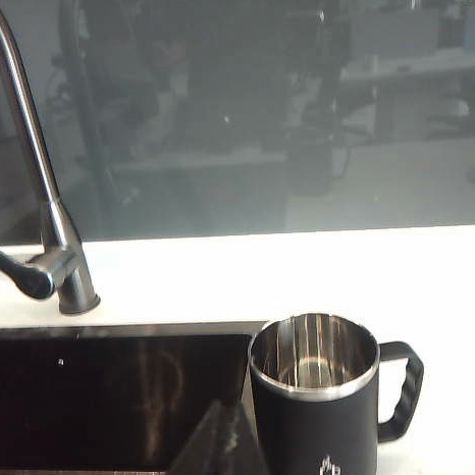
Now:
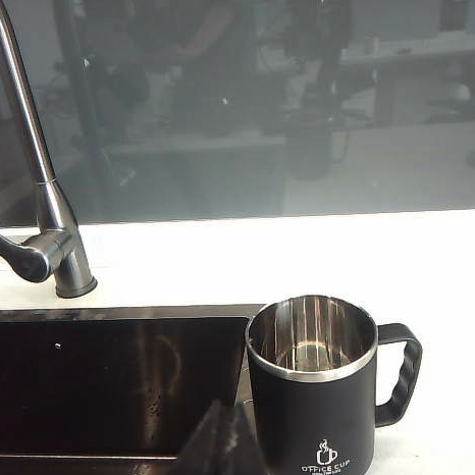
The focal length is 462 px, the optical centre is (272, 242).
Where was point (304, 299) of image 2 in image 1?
[305, 317]
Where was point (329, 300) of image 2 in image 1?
[331, 318]
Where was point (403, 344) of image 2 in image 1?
[404, 361]
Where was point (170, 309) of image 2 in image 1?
[173, 325]
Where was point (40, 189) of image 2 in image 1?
[44, 207]
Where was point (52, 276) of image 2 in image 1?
[56, 294]
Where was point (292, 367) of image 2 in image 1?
[294, 383]
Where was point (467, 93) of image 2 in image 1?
[466, 109]
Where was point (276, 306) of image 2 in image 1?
[278, 324]
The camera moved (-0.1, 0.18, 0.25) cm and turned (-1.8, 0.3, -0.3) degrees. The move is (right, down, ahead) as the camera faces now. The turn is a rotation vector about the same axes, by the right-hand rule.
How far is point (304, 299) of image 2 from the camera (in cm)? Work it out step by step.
Same point in image 1: (305, 317)
Lens distortion: small
Without the rotation = (305, 317) rotated by (1.8, -0.3, 0.3) degrees = (302, 302)
Disparity in y = 302 - 299 = 3 px, too small to triangulate
Depth ≈ 32.9 cm
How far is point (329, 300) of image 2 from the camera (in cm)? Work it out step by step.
Same point in image 1: (331, 318)
Lens distortion: small
Without the rotation = (331, 318) rotated by (1.8, -0.3, 0.3) degrees = (328, 303)
Disparity in y = 303 - 300 = 3 px, too small to triangulate
Depth ≈ 32.6 cm
